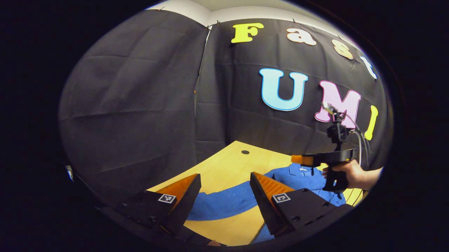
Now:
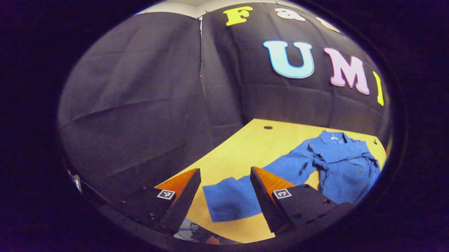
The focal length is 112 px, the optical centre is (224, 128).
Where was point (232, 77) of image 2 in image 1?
[223, 98]
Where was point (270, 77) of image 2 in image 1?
[257, 105]
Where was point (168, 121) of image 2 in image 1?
[158, 132]
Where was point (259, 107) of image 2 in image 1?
[241, 132]
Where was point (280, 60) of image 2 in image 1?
[270, 90]
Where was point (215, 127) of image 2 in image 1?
[199, 141]
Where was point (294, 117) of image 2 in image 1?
[271, 143]
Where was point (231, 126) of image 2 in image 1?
[214, 143]
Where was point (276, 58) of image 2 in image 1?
[267, 88]
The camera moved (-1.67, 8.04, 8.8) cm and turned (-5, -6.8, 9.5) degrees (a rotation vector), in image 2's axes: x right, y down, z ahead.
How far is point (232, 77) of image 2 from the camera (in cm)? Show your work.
Match in image 1: (223, 98)
Lens distortion: too large to triangulate
Estimated depth ~ 73.8 cm
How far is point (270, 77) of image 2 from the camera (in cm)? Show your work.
Match in image 1: (257, 105)
Lens distortion: too large to triangulate
Estimated depth ~ 59.0 cm
